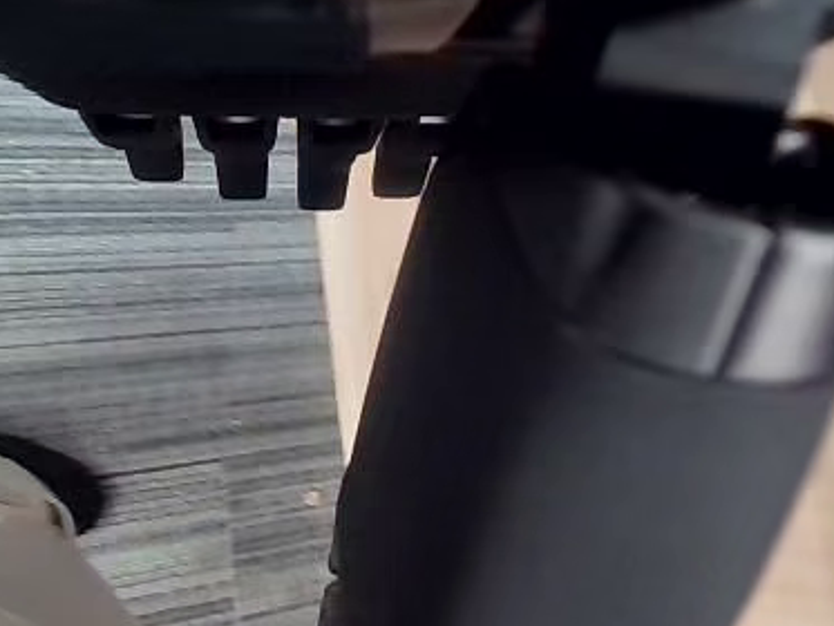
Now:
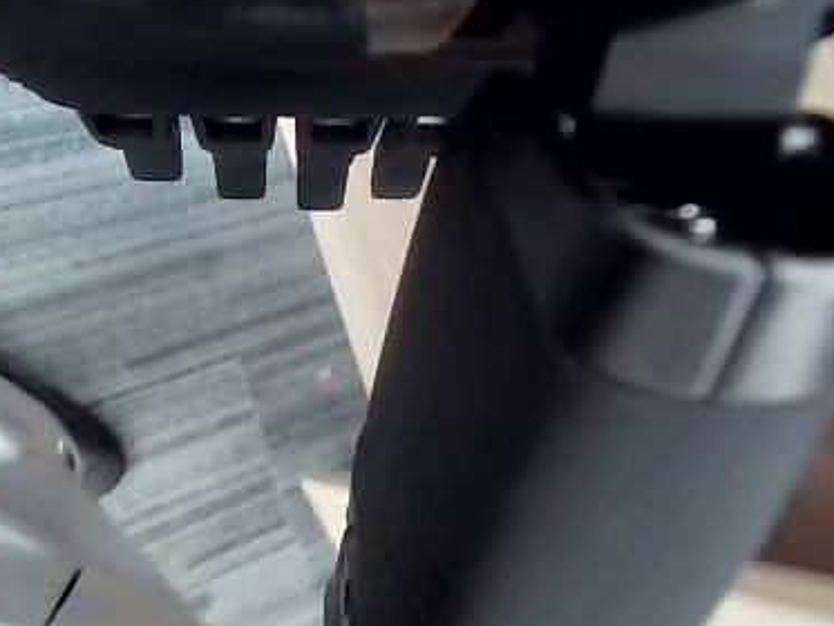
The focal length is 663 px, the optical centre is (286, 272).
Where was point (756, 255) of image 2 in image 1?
on the gripper
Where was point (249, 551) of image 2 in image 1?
out of view
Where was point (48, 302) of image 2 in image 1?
[47, 372]
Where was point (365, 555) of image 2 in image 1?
on the gripper
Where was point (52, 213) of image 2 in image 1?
[73, 285]
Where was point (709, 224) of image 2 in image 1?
on the gripper
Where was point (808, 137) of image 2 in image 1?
on the gripper
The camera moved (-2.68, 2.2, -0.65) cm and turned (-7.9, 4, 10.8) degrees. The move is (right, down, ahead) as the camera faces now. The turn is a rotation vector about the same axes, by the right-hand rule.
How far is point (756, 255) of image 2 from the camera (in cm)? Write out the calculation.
Match in image 1: it moves with the camera, so can't triangulate
Estimated depth ~ 3.7 cm
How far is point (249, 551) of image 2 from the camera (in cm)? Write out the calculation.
Match in image 1: out of view, so can't triangulate
Estimated depth ~ 59.8 cm
